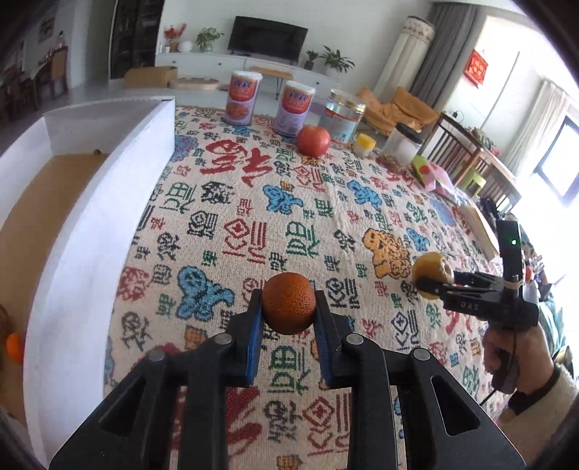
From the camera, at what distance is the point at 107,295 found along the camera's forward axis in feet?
0.513

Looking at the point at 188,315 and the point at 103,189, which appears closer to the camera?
the point at 103,189

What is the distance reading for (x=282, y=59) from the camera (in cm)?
204.1

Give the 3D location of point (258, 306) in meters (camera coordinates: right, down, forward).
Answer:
(-0.013, 0.031, 0.101)

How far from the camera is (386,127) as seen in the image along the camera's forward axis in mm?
1589

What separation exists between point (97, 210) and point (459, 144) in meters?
2.459

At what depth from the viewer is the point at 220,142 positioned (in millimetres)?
374

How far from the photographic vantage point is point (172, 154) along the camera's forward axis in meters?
0.325

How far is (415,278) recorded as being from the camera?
27.4cm

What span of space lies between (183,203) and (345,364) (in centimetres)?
26.9

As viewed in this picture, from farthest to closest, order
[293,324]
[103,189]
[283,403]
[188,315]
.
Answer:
[188,315] > [283,403] > [103,189] > [293,324]

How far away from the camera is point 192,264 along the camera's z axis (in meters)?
0.221

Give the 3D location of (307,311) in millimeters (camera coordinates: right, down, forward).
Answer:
(10, 34, 104)

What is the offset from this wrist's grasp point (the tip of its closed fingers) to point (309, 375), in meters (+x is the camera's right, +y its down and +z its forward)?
(0.022, 0.094, 0.054)

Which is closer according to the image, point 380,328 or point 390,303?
point 380,328

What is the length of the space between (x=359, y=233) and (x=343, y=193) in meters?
0.087

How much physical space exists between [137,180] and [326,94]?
278.4 cm

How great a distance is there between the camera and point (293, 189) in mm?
344

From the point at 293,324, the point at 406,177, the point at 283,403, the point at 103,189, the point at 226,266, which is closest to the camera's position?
the point at 293,324

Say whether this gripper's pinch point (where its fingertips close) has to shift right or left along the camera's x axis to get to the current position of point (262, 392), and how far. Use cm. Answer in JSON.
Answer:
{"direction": "left", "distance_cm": 2.1}

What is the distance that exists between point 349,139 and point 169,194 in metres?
0.406

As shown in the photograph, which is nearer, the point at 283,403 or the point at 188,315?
the point at 283,403

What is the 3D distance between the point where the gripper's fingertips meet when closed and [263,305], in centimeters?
2.7

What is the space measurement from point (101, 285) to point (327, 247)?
0.263 metres

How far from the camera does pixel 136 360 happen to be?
0.476 feet

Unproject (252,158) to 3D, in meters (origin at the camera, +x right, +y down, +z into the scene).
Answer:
(-0.059, -0.140, 0.368)

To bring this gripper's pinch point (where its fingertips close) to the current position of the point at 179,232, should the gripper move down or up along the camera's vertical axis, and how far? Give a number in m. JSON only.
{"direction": "up", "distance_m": 0.043}
